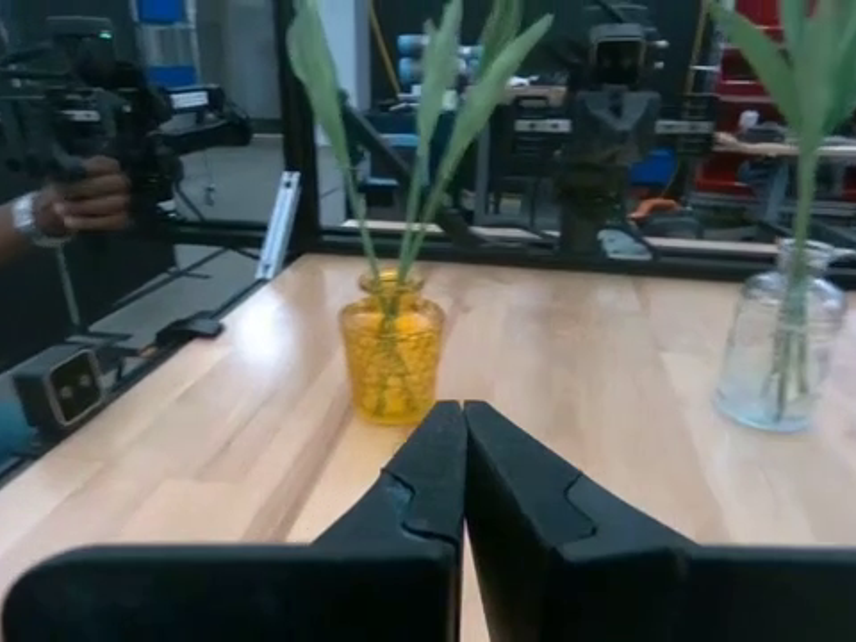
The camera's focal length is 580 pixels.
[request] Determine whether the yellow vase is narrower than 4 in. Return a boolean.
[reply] true
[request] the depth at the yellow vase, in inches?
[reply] 15.3
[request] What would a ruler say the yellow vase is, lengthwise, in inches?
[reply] 4.2
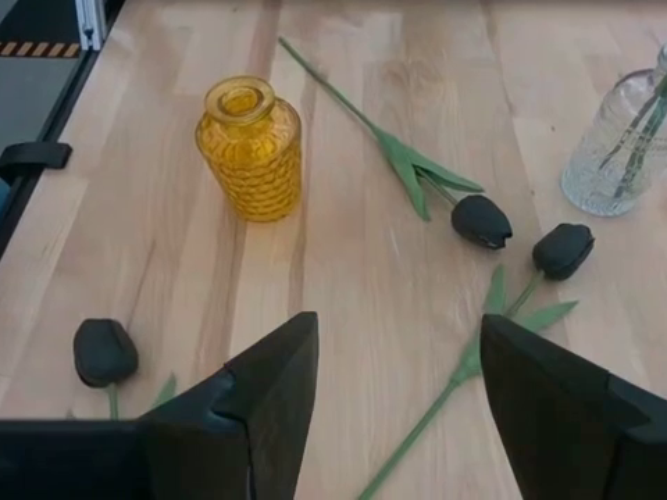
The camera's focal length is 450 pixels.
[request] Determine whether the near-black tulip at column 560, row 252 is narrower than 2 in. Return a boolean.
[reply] true
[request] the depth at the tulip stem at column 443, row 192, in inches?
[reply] 14.3
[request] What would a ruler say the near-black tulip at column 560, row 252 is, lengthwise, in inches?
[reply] 1.8
